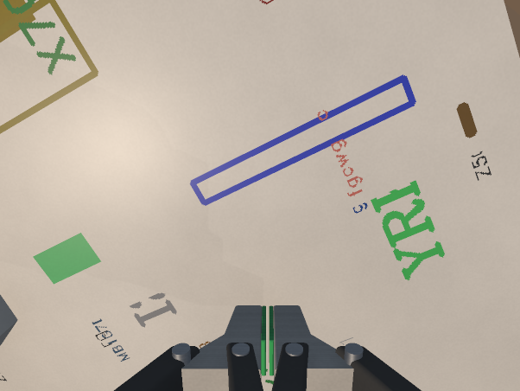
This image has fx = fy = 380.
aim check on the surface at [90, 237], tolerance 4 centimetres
No
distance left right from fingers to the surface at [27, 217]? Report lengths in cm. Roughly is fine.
8 centimetres left, approximately.
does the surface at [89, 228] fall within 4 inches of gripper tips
Yes
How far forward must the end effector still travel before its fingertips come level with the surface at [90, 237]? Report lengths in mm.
12 millimetres along the approach axis.
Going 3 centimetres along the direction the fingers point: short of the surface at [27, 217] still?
No
